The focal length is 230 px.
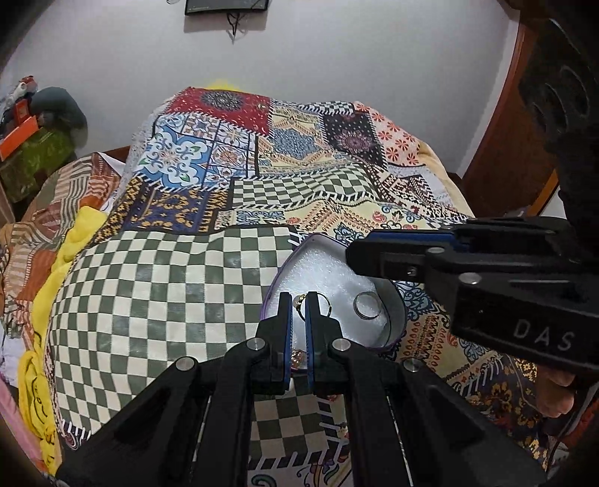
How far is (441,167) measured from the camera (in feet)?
1.794

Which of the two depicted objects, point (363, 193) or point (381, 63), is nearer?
point (363, 193)

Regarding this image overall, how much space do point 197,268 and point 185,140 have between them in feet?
0.959

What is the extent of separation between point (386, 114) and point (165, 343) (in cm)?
162.2

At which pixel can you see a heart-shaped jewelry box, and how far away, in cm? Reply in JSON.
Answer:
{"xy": [392, 299], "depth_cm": 15.5}

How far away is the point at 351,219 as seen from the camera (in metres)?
0.257

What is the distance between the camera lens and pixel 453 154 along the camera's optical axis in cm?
163.0

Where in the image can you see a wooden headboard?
(501,142)

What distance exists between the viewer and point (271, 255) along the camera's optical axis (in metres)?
0.191

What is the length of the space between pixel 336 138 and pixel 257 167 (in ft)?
0.890

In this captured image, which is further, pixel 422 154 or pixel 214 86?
pixel 214 86

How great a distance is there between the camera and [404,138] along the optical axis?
0.546 m

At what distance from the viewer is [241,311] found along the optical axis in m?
0.162

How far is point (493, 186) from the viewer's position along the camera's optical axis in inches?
53.22

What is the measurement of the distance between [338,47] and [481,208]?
64.79 inches

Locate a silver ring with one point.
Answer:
(367,304)

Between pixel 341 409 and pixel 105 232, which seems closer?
pixel 341 409

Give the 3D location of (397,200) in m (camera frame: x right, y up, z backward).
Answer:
(0.153, 0.064, -0.334)

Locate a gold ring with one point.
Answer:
(299,302)

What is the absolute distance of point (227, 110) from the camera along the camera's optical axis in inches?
17.69

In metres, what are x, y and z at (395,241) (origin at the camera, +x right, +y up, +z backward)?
(0.041, 0.000, -0.094)
